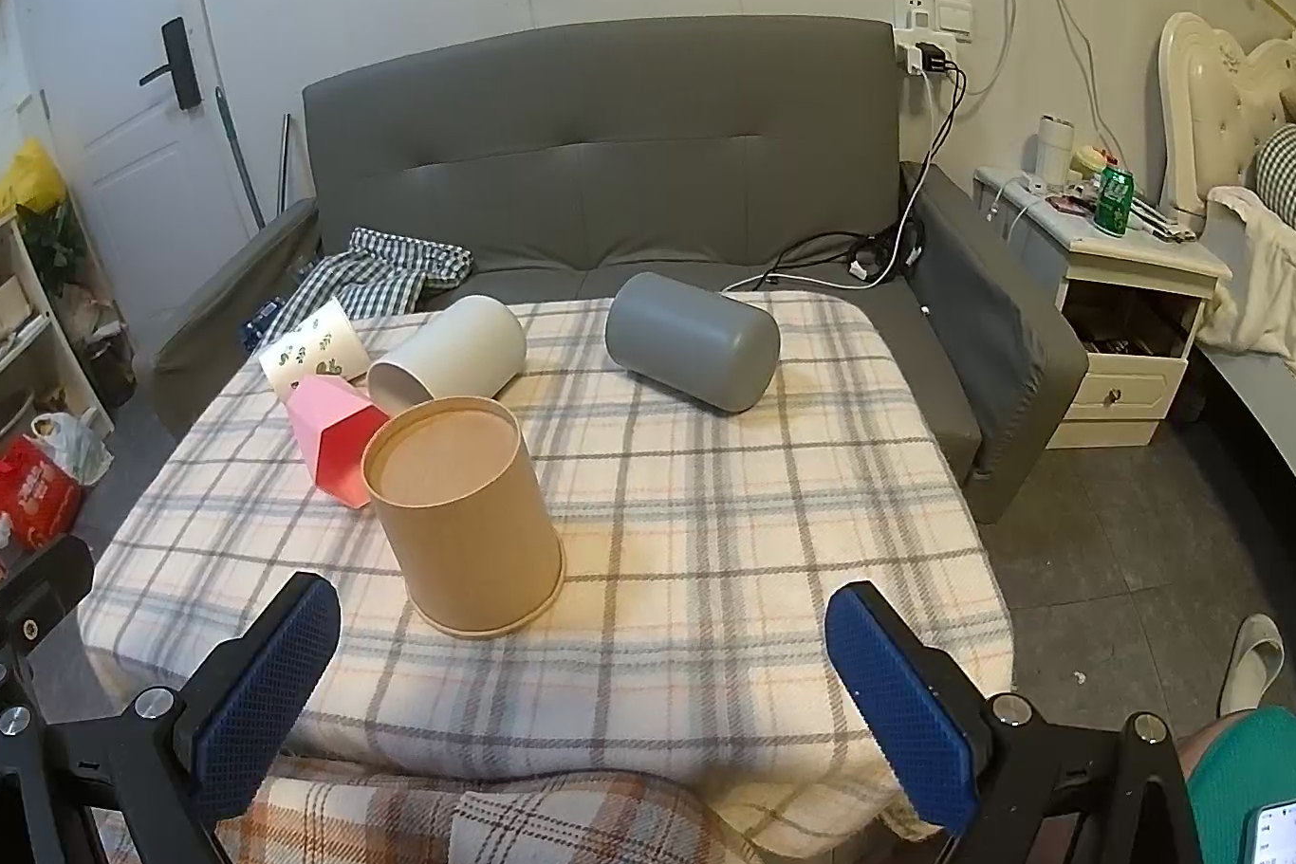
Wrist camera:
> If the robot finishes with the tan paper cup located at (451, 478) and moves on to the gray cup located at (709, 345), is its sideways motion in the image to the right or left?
Right.
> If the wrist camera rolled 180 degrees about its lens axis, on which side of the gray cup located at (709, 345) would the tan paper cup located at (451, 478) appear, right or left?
Right.
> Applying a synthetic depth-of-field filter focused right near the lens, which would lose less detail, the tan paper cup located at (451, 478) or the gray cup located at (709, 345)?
The tan paper cup.
